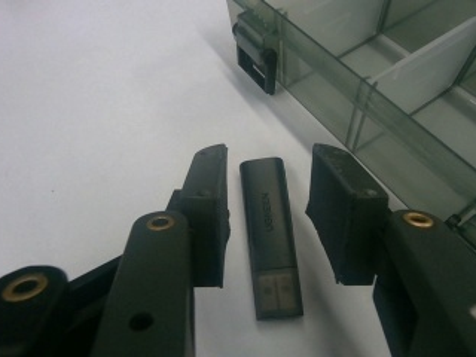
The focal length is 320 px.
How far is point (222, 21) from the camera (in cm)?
19.2
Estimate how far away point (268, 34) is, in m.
0.13
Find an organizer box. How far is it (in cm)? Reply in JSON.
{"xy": [408, 95], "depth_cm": 12.6}
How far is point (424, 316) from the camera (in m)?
0.05
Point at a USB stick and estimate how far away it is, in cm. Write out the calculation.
Position in the image: (271, 238)
Opposite edges: (260, 160), (280, 319)
Size in the image = sqrt((280 - 260)^2 + (319 - 160)^2) = 160 px
True size: about 6.0 cm
Depth = focal length * true size / size in the image = 320 * 6.0 / 160 = 12.0 cm
